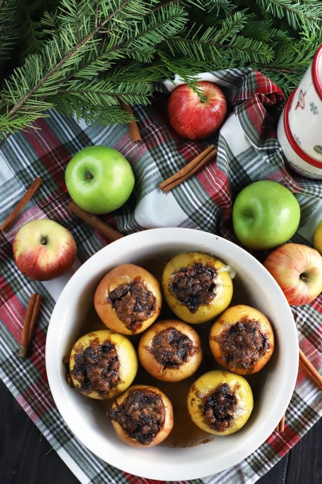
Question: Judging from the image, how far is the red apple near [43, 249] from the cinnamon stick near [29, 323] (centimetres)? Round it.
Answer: Approximately 9 centimetres

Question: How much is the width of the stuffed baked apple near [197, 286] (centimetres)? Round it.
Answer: Approximately 7 centimetres

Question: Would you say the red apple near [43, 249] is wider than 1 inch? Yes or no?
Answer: Yes

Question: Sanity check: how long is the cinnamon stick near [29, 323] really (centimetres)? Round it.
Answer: Approximately 7 centimetres

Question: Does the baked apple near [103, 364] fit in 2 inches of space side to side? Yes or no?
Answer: No

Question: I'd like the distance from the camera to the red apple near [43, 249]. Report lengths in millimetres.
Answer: Approximately 731 millimetres

